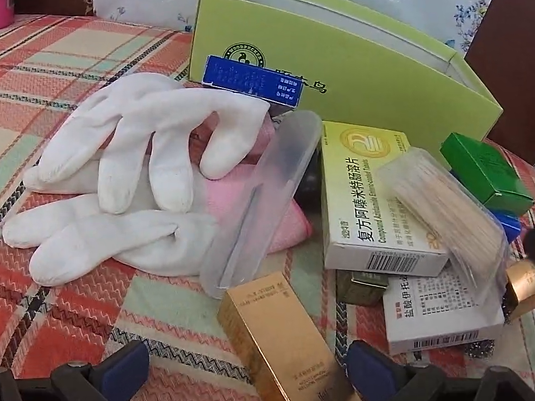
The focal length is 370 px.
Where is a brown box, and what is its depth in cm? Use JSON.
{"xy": [310, 397], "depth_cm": 14.0}
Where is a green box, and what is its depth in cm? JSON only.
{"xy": [368, 69], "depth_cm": 26.2}
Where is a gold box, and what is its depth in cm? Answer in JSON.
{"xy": [530, 281], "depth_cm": 17.1}
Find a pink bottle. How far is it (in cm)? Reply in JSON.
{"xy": [2, 6], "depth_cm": 32.5}
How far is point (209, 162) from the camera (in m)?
0.219
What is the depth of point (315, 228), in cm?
23.0
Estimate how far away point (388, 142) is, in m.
0.234
